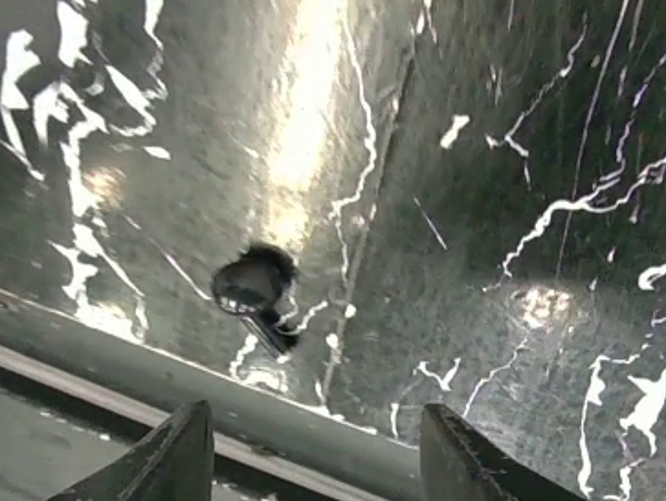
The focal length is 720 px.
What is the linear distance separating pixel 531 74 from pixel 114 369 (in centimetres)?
16.4

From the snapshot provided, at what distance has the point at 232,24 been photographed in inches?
6.73

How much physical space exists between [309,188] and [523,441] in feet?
0.287

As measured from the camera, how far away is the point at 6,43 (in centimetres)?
19.3

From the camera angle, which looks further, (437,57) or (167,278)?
(167,278)

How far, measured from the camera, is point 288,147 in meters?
0.178

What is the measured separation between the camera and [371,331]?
190mm

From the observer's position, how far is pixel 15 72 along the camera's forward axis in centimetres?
19.6

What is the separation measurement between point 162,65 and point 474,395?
11.5cm

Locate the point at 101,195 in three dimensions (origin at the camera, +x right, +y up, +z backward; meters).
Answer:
(-0.065, 0.015, -0.202)

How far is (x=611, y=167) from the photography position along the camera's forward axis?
6.11 inches

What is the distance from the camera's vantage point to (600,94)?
0.494 feet

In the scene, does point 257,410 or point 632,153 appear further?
point 257,410

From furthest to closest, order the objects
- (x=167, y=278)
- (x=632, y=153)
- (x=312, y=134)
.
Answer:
1. (x=167, y=278)
2. (x=312, y=134)
3. (x=632, y=153)

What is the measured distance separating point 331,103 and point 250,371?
8.3 cm

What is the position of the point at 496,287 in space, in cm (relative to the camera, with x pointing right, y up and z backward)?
(3.9, -0.9, -17.4)

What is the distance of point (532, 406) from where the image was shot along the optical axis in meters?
0.183

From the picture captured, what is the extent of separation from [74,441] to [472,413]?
0.144 m

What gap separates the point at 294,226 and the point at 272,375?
48mm

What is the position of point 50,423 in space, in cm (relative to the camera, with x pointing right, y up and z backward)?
(-10.0, -6.1, -24.8)

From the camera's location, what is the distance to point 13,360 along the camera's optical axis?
256 millimetres

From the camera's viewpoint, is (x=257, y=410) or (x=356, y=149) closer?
(x=356, y=149)

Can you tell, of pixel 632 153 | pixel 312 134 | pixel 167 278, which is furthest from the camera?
pixel 167 278
